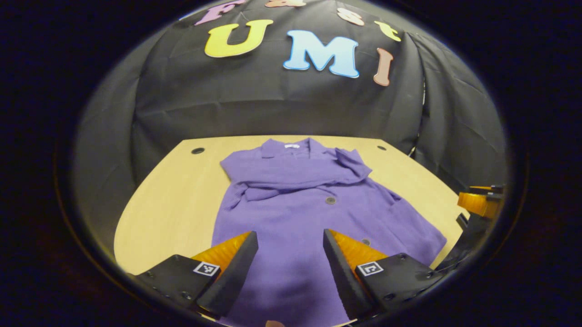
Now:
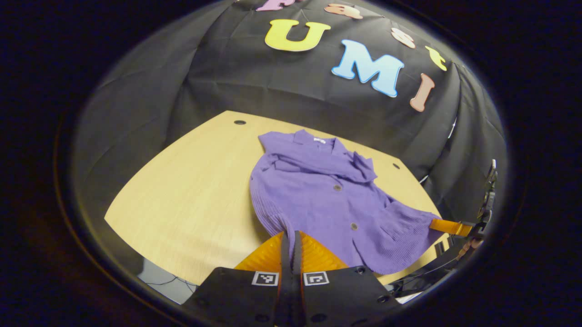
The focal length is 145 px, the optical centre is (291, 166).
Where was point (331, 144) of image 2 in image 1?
[306, 146]
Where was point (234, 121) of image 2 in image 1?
[192, 151]
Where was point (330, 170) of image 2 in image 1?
[315, 181]
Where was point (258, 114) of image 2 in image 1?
[217, 135]
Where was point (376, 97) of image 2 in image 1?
[338, 82]
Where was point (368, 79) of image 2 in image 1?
[324, 65]
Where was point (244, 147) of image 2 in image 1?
[207, 177]
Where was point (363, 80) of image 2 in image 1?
[319, 67]
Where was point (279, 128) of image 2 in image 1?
[243, 145]
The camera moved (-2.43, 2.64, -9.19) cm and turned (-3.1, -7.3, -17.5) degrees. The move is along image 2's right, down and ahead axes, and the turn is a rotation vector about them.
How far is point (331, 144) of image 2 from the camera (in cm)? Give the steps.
Match in image 1: (306, 146)
Lens distortion: small
Corrected for the turn = (306, 146) rotated by (3.1, 7.3, 17.5) degrees = (332, 146)
Parallax in y = 146 - 144 = 2 px, too small to triangulate
Estimated depth ≈ 64.5 cm
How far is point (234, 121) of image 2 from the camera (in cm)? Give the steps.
Match in image 1: (192, 151)
Lens distortion: too large to triangulate
Estimated depth ≈ 64.9 cm
